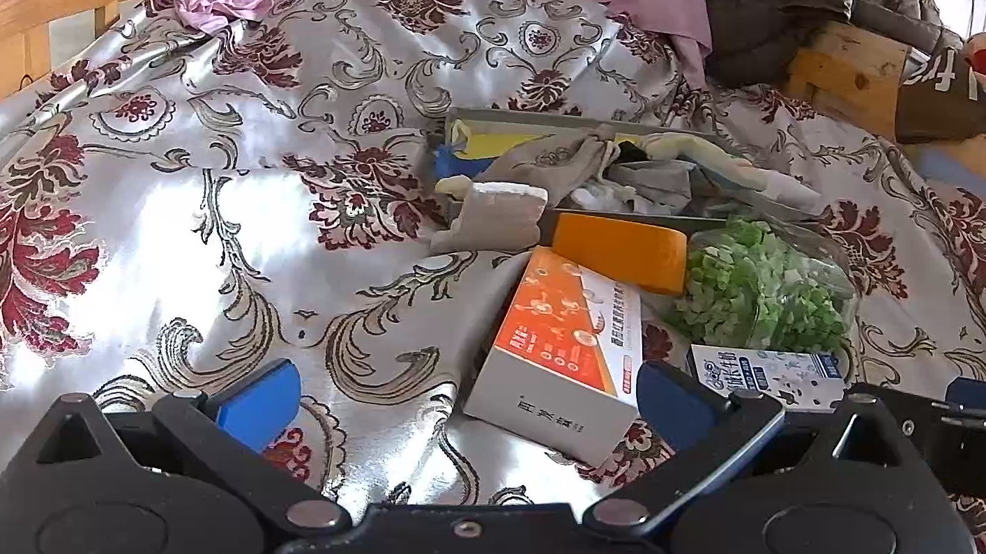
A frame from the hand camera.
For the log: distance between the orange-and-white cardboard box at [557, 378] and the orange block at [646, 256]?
About 13.7 centimeters apart.
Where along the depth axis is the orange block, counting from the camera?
Approximately 32.9 centimeters.
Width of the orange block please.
Maybe 4.0 centimeters.
